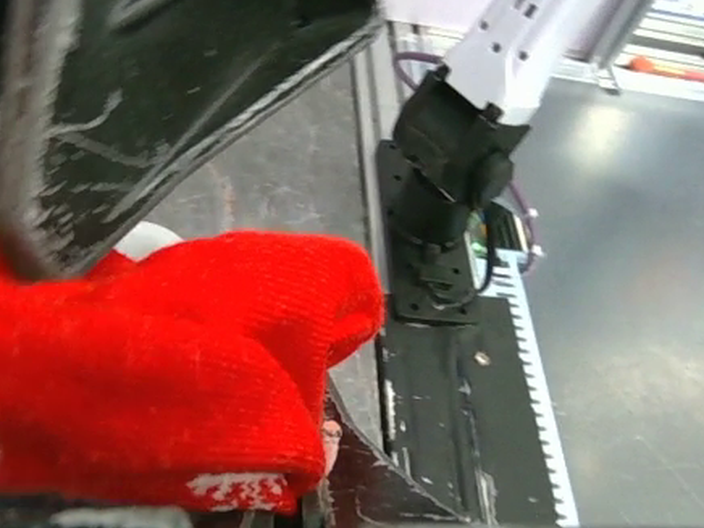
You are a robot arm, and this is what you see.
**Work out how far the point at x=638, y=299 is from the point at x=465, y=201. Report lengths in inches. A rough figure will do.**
Somewhere around 8 inches.

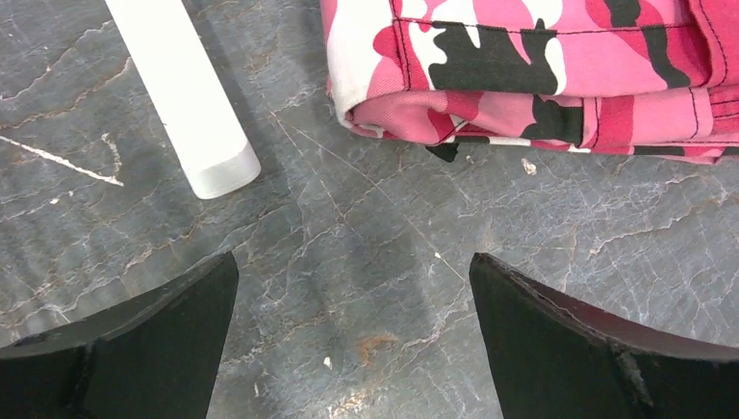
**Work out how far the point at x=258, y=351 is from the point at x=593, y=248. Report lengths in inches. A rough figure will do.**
Somewhere around 7 inches.

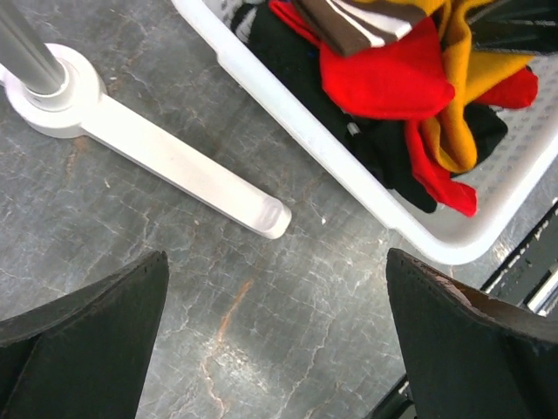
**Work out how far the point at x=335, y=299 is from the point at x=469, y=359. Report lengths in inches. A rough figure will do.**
Somewhere around 10 inches.

